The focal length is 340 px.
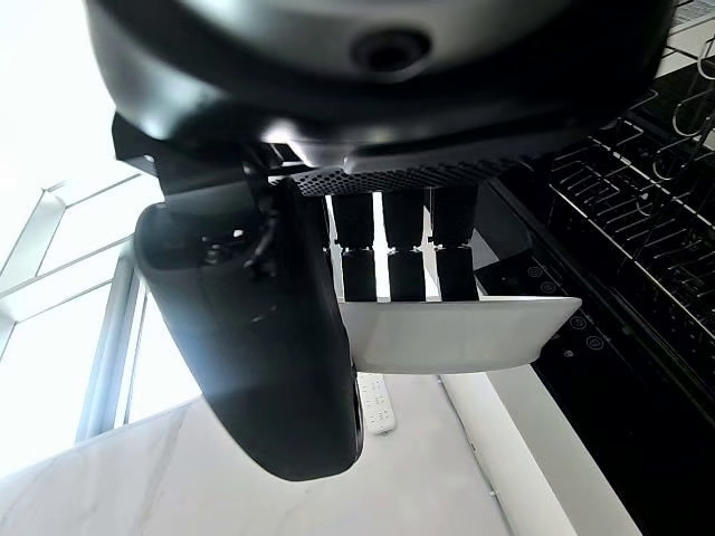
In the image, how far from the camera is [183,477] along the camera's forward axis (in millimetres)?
830

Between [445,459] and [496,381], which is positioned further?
[445,459]

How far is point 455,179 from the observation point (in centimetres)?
8.8

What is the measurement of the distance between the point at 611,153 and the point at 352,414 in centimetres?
53.1

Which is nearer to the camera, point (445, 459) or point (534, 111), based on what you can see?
point (534, 111)

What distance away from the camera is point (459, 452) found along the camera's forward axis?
0.696 meters

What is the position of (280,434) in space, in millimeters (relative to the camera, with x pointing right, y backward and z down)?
(-15, -67, 30)

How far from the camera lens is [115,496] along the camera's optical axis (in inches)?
33.36

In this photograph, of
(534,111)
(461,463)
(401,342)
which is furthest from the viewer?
(461,463)

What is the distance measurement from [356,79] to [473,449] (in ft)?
2.561

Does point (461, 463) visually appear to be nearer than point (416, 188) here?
No

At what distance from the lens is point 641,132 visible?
1.402ft

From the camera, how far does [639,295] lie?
35.3 centimetres

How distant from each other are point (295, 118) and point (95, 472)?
4.024ft

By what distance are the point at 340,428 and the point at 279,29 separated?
0.222 ft

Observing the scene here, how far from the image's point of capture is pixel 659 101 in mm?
437

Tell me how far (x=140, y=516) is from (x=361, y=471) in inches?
21.65

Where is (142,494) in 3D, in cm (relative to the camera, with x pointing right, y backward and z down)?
(-53.2, -83.3, 52.6)

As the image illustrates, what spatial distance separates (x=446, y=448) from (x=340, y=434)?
737mm

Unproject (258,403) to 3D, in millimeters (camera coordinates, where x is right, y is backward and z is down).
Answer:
(-18, -62, 23)

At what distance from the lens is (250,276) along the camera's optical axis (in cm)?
5.1

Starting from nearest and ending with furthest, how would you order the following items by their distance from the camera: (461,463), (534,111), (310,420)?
(534,111), (310,420), (461,463)

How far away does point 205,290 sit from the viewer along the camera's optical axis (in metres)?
0.051
